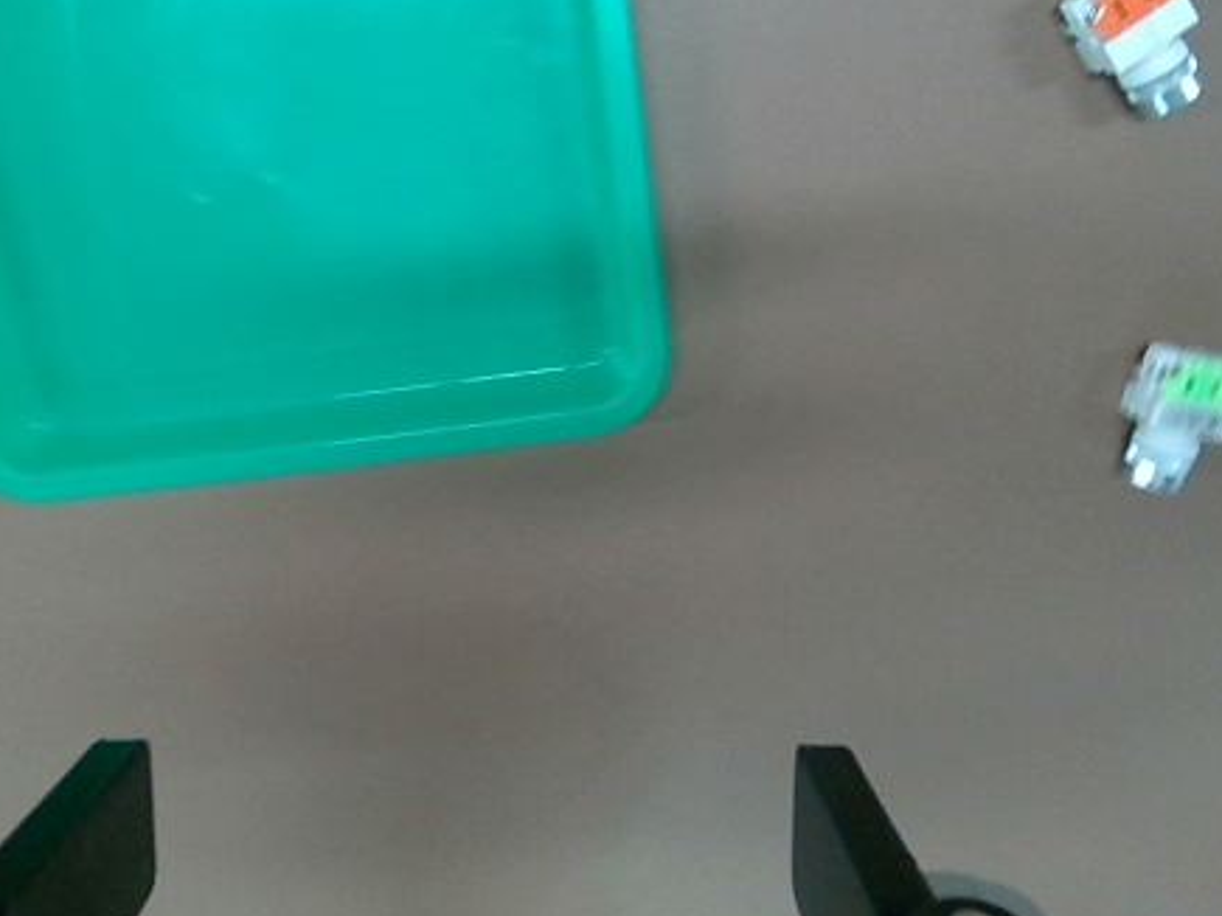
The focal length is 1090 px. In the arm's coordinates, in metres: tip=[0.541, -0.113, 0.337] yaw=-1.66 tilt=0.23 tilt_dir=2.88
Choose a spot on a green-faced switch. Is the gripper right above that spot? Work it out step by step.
Green-faced switch: at (1181, 414)
Going straight down, the gripper lands at: (551, 257)
Offset right in the picture: about 0.278 m
Offset up in the picture: about -0.069 m
Picture right, in the arm's axes = (cos(yaw), sin(yaw)) = (cos(-1.66), sin(-1.66)) = (-0.089, -0.996)
Picture up, in the arm's axes = (-sin(yaw), cos(yaw)) = (0.996, -0.089)
Move = offset right * picture right + offset up * picture up = 0.278 * (-0.089, -0.996) + (-0.069) * (0.996, -0.089) = (-0.093, -0.271) m
New position = tip + move = (0.541, -0.113) + (-0.093, -0.271) = (0.448, -0.384) m
Length of the move = sqrt((-0.093)^2 + (-0.271)^2) = 0.287 m
Lined up (within 0.02 m)? 0.287 >= 0.02, so no
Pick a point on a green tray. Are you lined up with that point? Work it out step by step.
Green tray: at (608, 147)
Going straight down, the gripper lands at: (551, 257)
Offset right in the picture: about 0.026 m
Offset up in the picture: about 0.051 m
Picture right, in the arm's axes = (cos(yaw), sin(yaw)) = (cos(-1.66), sin(-1.66)) = (-0.089, -0.996)
Picture up, in the arm's axes = (-sin(yaw), cos(yaw)) = (0.996, -0.089)
Move = offset right * picture right + offset up * picture up = 0.026 * (-0.089, -0.996) + 0.051 * (0.996, -0.089) = (0.048, -0.030) m
New position = tip + move = (0.541, -0.113) + (0.048, -0.030) = (0.589, -0.143) m
Length of the move = sqrt(0.048^2 + (-0.030)^2) = 0.057 m
Lined up (within 0.02 m)? 0.057 >= 0.02, so no
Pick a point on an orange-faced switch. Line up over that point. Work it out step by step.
Orange-faced switch: at (1130, 32)
Going straight down, the gripper lands at: (551, 257)
Offset right in the picture: about 0.237 m
Offset up in the picture: about 0.093 m
Picture right, in the arm's axes = (cos(yaw), sin(yaw)) = (cos(-1.66), sin(-1.66)) = (-0.089, -0.996)
Picture up, in the arm's axes = (-sin(yaw), cos(yaw)) = (0.996, -0.089)
Move = offset right * picture right + offset up * picture up = 0.237 * (-0.089, -0.996) + 0.093 * (0.996, -0.089) = (0.072, -0.244) m
New position = tip + move = (0.541, -0.113) + (0.072, -0.244) = (0.613, -0.357) m
Length of the move = sqrt(0.072^2 + (-0.244)^2) = 0.254 m
Lined up before moving (within 0.02 m)? 0.254 >= 0.02, so no
